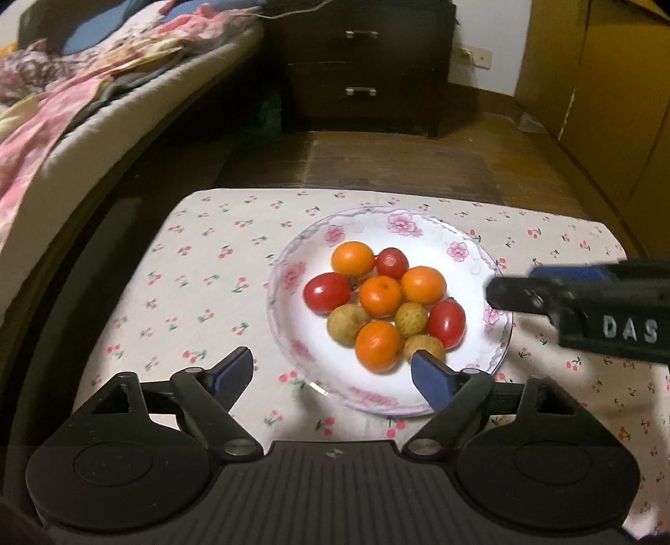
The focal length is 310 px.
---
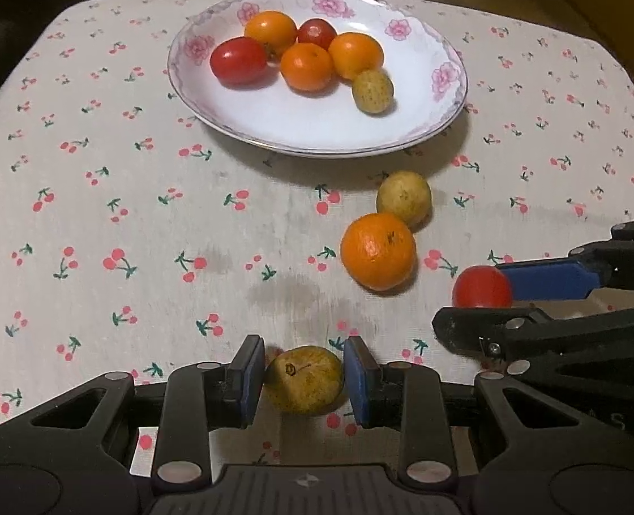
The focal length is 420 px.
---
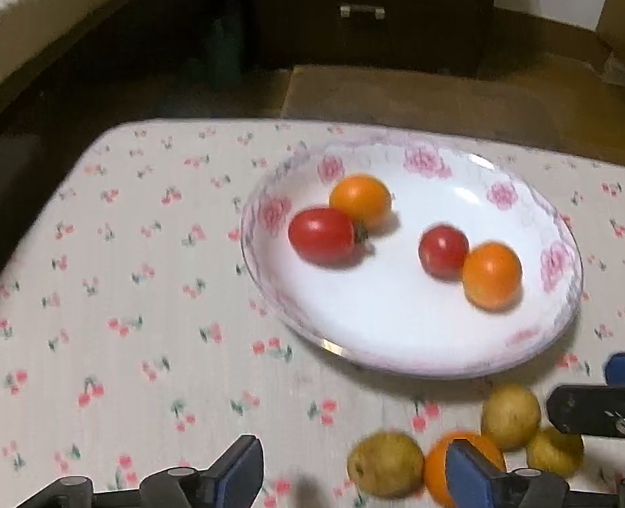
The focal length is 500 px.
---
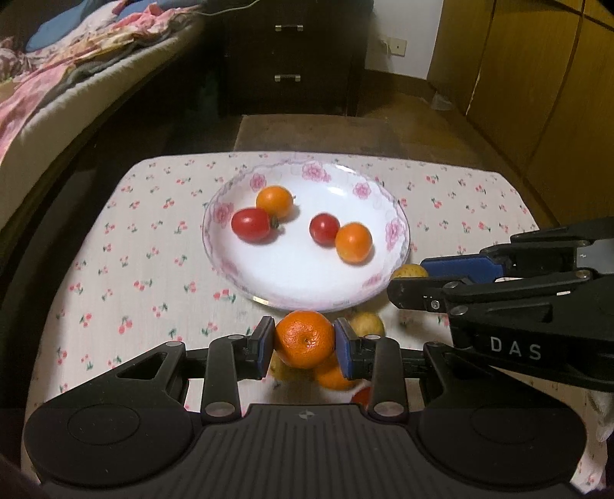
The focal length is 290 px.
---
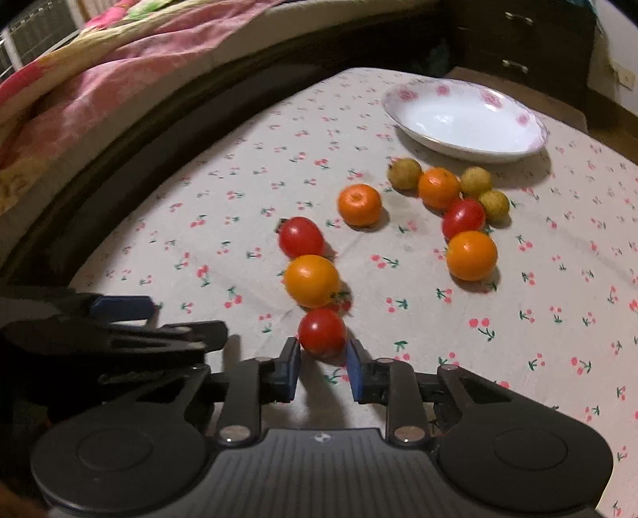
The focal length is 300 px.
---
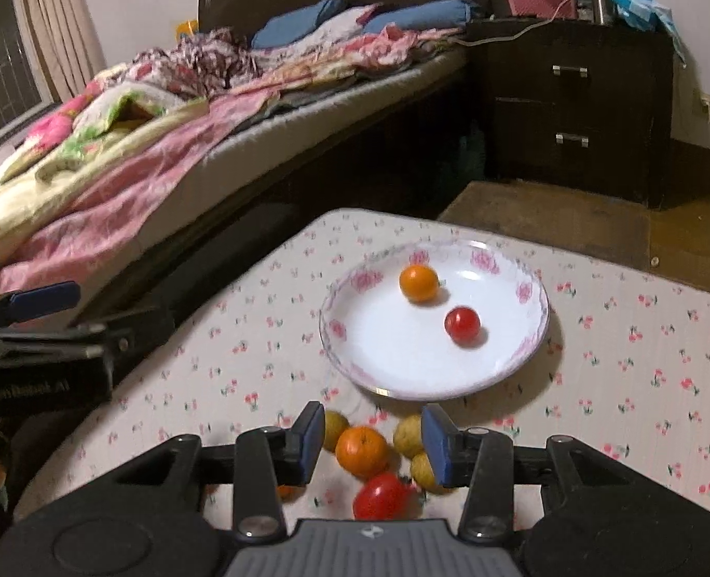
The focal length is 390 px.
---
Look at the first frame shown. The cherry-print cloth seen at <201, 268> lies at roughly 28.2 cm from the camera.
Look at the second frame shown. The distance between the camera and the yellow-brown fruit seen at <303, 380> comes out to 14.5 cm.
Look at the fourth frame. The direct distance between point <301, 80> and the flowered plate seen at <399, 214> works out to 88.3 cm.
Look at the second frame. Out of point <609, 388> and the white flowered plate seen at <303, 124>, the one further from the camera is the white flowered plate seen at <303, 124>.
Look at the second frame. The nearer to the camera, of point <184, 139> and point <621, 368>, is point <621, 368>.
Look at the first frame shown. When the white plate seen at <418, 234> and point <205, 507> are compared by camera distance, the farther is the white plate seen at <418, 234>.
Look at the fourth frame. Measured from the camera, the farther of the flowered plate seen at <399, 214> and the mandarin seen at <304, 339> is the flowered plate.
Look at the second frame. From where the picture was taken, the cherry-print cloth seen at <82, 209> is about 20.4 cm away.
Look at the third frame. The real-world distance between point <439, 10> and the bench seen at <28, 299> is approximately 98.6 cm.
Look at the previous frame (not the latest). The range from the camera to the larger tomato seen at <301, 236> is 19.8 cm.
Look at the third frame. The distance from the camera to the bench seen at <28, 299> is 26.2 cm.
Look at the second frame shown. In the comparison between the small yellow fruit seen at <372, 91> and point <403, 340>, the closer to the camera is point <403, 340>.
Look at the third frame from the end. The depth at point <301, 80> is 89.6 cm.
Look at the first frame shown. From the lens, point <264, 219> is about 32.4 cm away.
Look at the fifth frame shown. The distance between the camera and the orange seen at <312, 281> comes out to 17.6 cm.
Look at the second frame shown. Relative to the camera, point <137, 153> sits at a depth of 22.6 cm.
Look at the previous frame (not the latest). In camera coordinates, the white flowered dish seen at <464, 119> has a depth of 28.8 cm.
